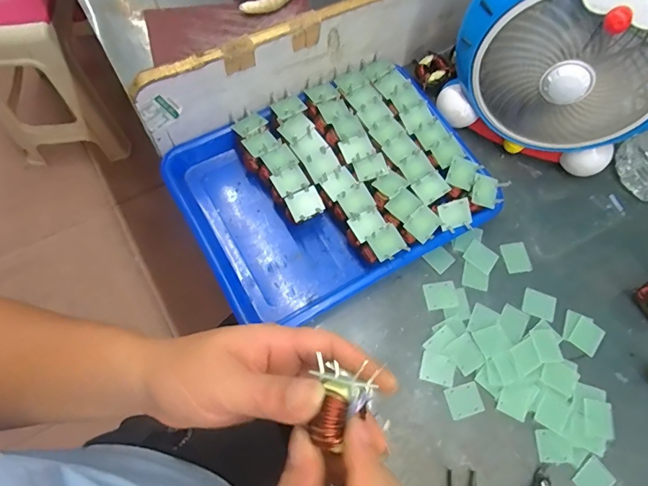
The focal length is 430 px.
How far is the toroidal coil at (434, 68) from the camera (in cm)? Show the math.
Edges: (418, 82), (449, 59)
Actual span ~ 5.1 cm
Span in pixels = sqrt((449 - 418)**2 + (82 - 59)**2) = 39 px
Distance = focal length * actual span / span in pixels = 430 * 5.1 / 39 = 56.2 cm
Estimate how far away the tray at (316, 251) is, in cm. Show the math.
Edges: (160, 167), (465, 231)
Actual span ~ 35.6 cm
Span in pixels = sqrt((465 - 160)**2 + (231 - 167)**2) = 312 px
Distance = focal length * actual span / span in pixels = 430 * 35.6 / 312 = 49.1 cm
